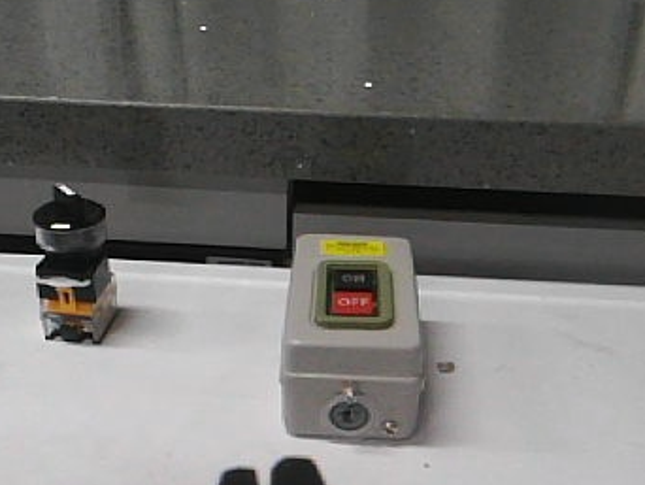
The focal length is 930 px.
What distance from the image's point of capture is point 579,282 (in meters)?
0.528

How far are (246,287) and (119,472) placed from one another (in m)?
0.160

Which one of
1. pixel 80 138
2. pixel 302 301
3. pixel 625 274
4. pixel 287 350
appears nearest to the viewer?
pixel 287 350

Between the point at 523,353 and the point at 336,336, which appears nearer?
the point at 336,336

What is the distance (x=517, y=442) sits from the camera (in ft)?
1.303

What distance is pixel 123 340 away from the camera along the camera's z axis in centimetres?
45.6

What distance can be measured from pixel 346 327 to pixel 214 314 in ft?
0.400

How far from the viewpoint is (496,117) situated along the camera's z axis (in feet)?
1.568

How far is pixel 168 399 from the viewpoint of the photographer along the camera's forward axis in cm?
41.5

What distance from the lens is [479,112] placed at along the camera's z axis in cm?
48.6

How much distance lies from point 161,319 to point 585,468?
0.217 m

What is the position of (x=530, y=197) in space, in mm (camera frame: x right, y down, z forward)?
(113, -24, 516)

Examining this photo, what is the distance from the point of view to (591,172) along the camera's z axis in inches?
19.03

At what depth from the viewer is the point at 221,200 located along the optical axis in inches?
20.54

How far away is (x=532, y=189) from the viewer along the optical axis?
0.490m

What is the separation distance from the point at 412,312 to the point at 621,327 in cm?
14.6

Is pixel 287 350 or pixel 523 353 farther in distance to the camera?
pixel 523 353

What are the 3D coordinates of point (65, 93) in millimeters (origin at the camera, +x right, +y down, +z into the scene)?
(-139, -80, 498)

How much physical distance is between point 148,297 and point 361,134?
0.142 metres

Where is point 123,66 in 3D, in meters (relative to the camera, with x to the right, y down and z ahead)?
(-0.117, -0.103, 0.545)

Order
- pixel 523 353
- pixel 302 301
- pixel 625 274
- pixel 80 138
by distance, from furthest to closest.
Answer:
pixel 625 274 > pixel 80 138 > pixel 523 353 > pixel 302 301

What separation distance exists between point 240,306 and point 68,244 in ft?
0.340

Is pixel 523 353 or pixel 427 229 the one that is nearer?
pixel 523 353
